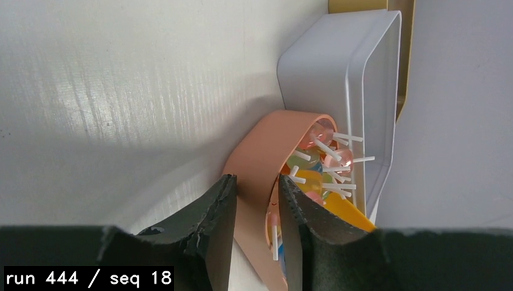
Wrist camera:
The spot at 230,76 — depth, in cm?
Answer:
Approximately 16.4 centimeters.
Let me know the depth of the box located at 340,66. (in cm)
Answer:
Approximately 17.6 centimeters.
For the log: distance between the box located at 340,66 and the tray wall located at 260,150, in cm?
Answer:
Approximately 7.9 centimeters.
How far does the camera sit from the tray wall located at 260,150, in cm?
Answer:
Approximately 16.0 centimeters.
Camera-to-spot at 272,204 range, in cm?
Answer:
Approximately 15.3 centimeters.
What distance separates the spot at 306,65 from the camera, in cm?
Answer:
Approximately 18.9 centimeters.
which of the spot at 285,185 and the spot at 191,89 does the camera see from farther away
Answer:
The spot at 191,89.
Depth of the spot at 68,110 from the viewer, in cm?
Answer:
Approximately 9.9 centimeters.
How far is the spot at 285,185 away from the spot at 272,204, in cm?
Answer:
Approximately 3.8 centimeters.
